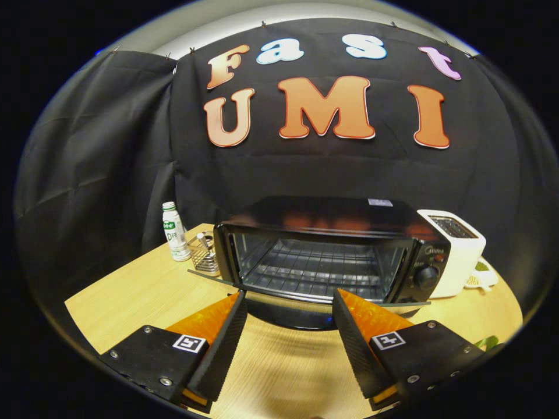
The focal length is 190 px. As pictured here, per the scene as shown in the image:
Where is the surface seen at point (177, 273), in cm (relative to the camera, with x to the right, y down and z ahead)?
(-25.3, 17.7, 39.6)

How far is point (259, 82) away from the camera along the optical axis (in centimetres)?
60.9

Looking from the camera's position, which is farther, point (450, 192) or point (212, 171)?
point (212, 171)

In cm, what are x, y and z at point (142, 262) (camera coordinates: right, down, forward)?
(-40.6, 17.3, 43.7)

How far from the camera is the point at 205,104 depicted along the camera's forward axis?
72.5 cm

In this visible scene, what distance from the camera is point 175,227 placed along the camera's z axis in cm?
42.8

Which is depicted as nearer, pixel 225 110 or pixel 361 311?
pixel 361 311

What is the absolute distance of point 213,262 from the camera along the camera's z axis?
0.41m

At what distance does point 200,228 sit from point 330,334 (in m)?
0.64

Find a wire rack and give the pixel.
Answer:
[316,270]

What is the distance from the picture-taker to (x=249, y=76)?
0.62 m

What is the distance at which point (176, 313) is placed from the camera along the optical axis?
269 millimetres

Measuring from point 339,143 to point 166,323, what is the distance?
0.72m

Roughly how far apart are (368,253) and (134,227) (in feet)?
3.18

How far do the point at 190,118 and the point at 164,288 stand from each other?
2.806 ft

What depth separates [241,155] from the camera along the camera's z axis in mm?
730

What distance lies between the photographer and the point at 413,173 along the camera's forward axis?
0.51 meters

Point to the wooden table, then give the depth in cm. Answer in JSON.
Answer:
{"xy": [142, 291], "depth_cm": 31.9}

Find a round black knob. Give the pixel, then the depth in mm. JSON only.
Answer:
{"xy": [425, 277], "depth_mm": 161}
